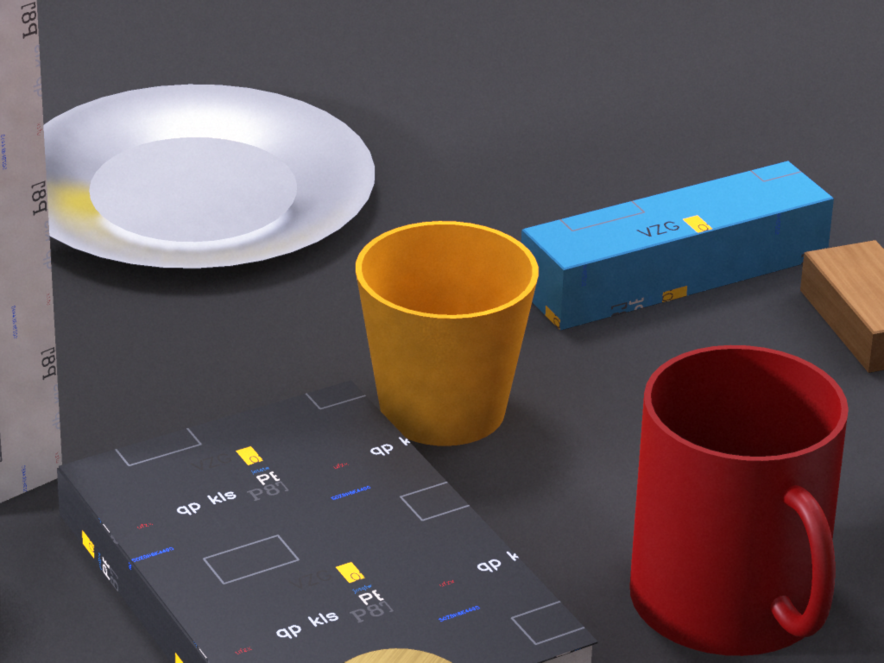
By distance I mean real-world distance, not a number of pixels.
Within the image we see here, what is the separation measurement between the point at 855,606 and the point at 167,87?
581mm

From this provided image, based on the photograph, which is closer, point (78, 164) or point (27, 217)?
point (27, 217)

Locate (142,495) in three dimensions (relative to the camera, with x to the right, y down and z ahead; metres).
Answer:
(-0.140, 0.077, 1.405)

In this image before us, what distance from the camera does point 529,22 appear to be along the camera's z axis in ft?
6.162

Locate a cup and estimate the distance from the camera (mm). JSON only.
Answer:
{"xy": [445, 355], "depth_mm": 1452}

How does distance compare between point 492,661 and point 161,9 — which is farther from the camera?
point 161,9

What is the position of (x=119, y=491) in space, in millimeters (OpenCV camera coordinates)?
(-151, 75, 1407)

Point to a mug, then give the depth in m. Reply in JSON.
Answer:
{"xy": [735, 515], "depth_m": 1.319}

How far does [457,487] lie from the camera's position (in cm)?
146.5

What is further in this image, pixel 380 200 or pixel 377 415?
pixel 380 200

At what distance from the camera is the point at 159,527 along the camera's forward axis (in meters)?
1.384

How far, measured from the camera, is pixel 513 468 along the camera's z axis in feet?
4.852

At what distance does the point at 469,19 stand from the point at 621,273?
349 millimetres

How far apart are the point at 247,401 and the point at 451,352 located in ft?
0.418

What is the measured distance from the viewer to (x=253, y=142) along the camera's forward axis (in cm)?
173.4

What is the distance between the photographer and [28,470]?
144.6cm

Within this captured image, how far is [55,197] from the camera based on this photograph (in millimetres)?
1664

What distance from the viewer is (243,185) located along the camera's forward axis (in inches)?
66.70

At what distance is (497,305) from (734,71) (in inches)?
14.97
